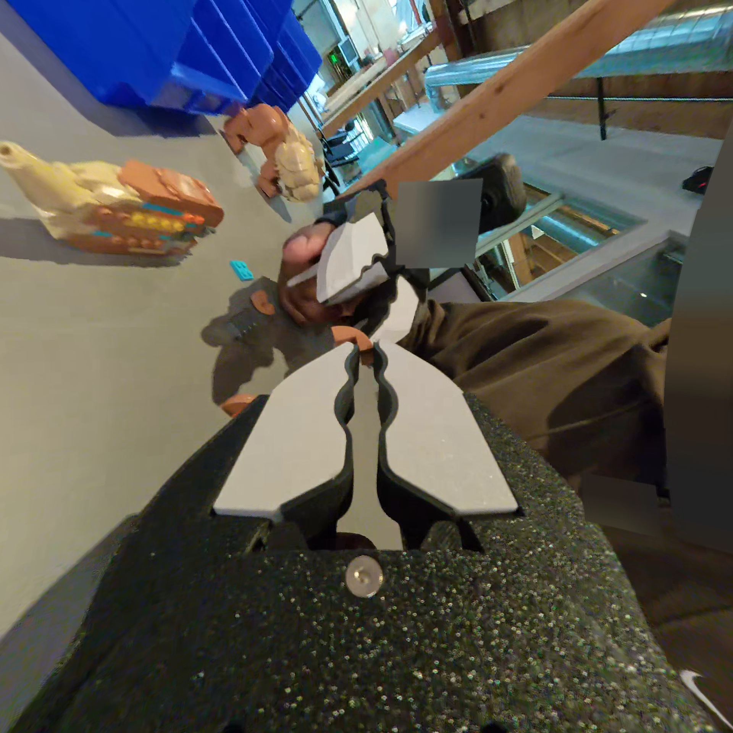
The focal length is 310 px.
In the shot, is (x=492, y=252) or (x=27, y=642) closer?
(x=27, y=642)

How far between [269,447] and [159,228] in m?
0.143

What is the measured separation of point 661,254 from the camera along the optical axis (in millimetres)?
2059

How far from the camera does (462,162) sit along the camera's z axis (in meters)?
4.829

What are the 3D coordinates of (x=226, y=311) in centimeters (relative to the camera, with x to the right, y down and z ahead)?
(-9.6, -3.8, 21.1)

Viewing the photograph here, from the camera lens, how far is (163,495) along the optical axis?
0.218ft

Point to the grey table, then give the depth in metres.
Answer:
(99,357), 0.123 metres

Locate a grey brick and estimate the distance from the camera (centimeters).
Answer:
(242,325), 20.5 centimeters

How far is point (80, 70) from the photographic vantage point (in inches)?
7.52

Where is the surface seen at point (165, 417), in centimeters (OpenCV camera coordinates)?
(-8.8, 2.2, 13.5)

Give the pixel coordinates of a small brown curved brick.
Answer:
(351, 337)

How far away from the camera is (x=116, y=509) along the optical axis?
0.104 metres

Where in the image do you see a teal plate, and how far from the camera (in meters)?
(241, 270), 0.250 meters

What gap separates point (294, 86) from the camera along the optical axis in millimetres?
583

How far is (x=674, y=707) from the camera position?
0.040 metres

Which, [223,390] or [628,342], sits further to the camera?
[628,342]

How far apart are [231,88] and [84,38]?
0.161 meters

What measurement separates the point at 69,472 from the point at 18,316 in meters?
0.058

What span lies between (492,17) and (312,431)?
21.354 ft

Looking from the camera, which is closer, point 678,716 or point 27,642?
point 678,716

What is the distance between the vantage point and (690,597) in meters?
0.190
